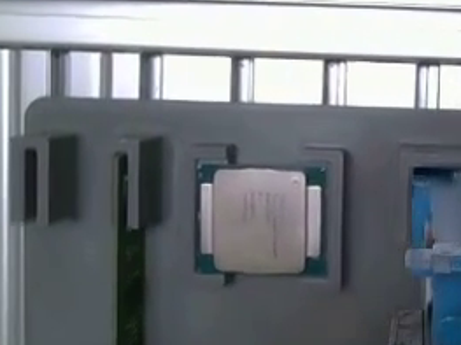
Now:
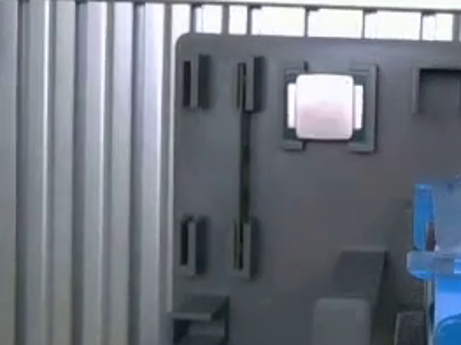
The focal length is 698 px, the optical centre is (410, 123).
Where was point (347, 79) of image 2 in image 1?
[296, 177]
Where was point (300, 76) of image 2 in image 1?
[220, 171]
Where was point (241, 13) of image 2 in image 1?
[130, 64]
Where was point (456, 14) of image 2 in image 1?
out of view
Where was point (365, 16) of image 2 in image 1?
[328, 69]
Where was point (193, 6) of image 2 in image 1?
[54, 53]
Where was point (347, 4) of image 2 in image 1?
[291, 50]
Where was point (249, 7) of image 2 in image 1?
[143, 55]
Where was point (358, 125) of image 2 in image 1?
[314, 250]
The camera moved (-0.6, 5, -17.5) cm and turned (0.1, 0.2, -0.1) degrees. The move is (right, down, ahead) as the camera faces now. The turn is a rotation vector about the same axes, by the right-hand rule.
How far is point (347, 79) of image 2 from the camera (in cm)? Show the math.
In image 1: (296, 177)
Lens distortion: small
Without the rotation = (296, 177) rotated by (-0.1, -0.2, 0.1) degrees = (293, 178)
Shift in y = 178 − 79 = 99 px
Pixels from centre = 178 − 123 = 55 px
Depth = (focal length × move down − pixels from centre × move ahead) ÷ shift = (698 × 5 − 55 × (-17.5)) ÷ 99 = (3490 − (-962.5)) ÷ 99 = 4452.5 ÷ 99 = 45.0 cm
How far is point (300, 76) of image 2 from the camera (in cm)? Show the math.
In image 1: (220, 171)
Lens distortion: small
Without the rotation = (220, 171) rotated by (-0.1, -0.2, 0.1) degrees = (217, 172)
Shift in y = 172 − 76 = 96 px
Pixels from centre = 172 − 123 = 49 px
Depth = (focal length × move down − pixels from centre × move ahead) ÷ shift = (698 × 5 − 49 × (-17.5)) ÷ 96 = (3490 − (-857.5)) ÷ 96 = 4347.5 ÷ 96 = 45.3 cm
